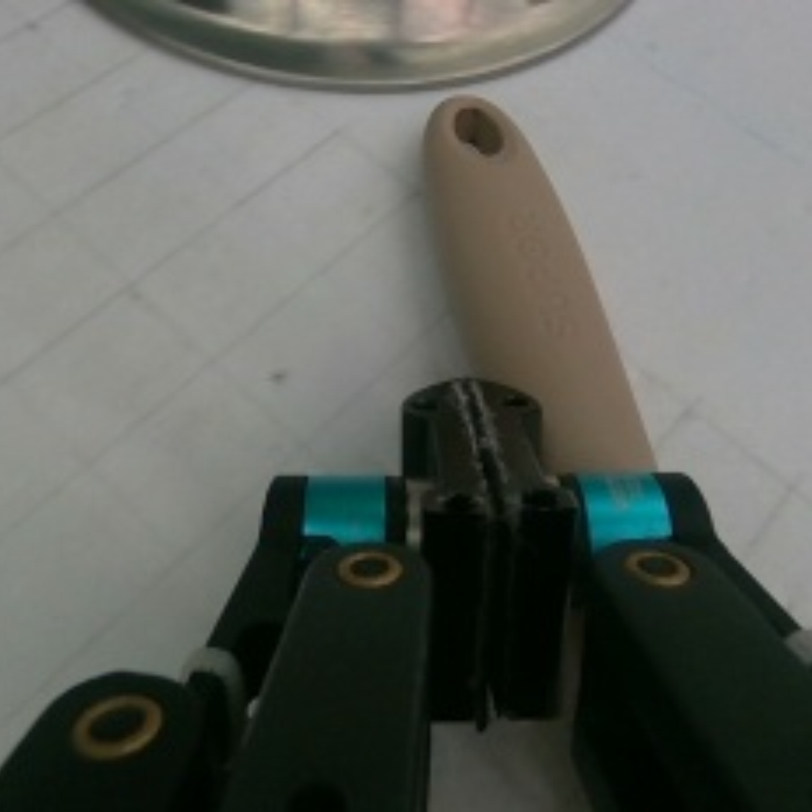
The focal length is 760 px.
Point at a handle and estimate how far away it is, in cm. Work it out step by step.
Pixel: (523, 288)
Edges: (455, 318), (587, 271)
Span in the image = √((587 - 455)² + (318 - 271)²) = 140 px
True span ≈ 1.9 cm
Depth = focal length × true span / span in the image = 760 × 1.9 / 140 = 10.3 cm
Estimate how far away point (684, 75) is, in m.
0.15
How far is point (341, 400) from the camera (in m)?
0.12
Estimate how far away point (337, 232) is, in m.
0.13
